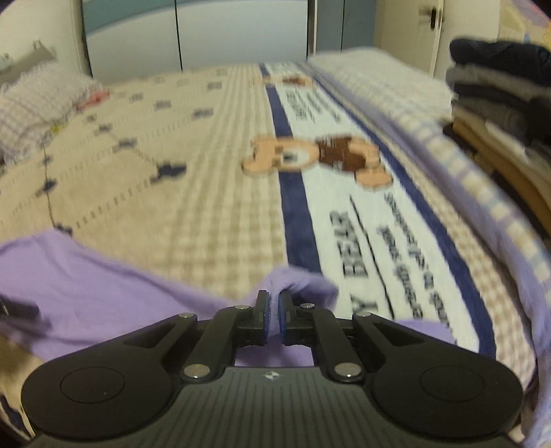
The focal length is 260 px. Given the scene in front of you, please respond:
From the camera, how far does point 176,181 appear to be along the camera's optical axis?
1.213 feet

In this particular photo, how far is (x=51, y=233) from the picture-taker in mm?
279

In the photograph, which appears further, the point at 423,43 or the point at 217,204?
the point at 423,43

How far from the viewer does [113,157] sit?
44.4cm

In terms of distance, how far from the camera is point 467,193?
0.942 feet

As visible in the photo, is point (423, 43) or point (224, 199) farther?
point (423, 43)

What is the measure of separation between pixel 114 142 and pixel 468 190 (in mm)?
713

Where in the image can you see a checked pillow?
(37, 103)

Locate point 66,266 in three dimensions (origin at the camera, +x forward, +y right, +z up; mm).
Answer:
(244, -259, -41)

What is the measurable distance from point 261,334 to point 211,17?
189.8 cm

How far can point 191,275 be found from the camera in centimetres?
25.2

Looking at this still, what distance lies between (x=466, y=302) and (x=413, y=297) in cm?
7.0

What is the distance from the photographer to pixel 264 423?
39 mm

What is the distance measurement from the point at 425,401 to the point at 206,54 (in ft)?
6.335

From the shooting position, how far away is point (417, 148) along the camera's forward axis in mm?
386

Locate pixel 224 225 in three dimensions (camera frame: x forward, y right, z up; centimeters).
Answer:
(30.1, -5.7, 1.0)

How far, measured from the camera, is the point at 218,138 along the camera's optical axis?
1.545ft

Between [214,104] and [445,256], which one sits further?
[214,104]
